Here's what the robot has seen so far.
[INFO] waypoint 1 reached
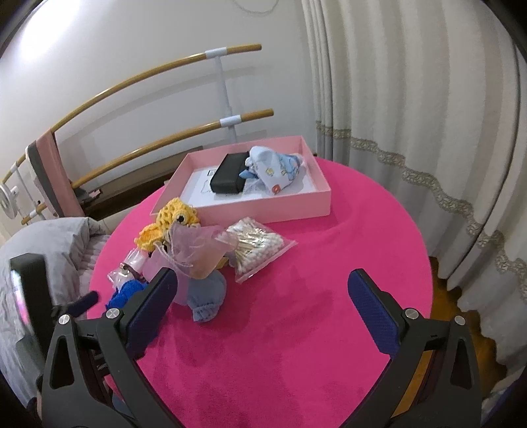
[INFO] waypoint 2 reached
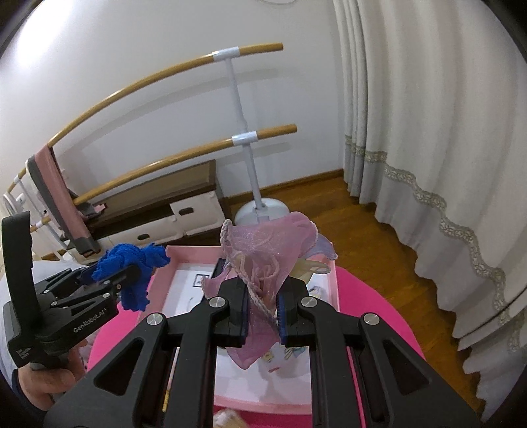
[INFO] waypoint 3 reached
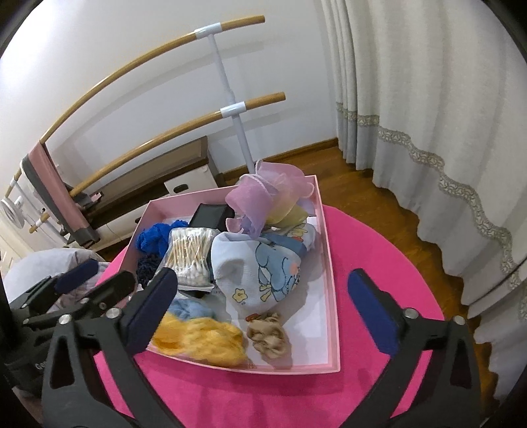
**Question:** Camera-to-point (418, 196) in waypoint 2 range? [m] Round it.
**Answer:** Roughly 0.81 m.

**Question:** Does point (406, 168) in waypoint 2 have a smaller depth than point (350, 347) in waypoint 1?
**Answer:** No.

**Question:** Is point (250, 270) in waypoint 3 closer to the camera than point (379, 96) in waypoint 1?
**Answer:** Yes.

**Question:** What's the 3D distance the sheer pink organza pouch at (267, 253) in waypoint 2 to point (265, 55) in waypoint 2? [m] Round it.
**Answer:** Roughly 1.35 m.

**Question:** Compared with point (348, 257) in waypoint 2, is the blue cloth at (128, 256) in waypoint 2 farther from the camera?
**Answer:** No.

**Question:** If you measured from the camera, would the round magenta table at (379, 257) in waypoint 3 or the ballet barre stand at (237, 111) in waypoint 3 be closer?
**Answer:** The round magenta table.

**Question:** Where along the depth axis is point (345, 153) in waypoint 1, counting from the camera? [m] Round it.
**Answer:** Roughly 1.42 m.

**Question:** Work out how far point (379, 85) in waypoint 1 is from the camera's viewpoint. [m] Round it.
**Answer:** Roughly 0.83 m.

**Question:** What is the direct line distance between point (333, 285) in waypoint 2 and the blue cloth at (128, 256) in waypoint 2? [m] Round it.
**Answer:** Roughly 0.27 m.

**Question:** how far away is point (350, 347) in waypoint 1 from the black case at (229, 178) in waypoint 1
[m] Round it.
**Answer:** Roughly 0.33 m.

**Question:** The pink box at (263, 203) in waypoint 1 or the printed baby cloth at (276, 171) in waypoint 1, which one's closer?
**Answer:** The pink box.

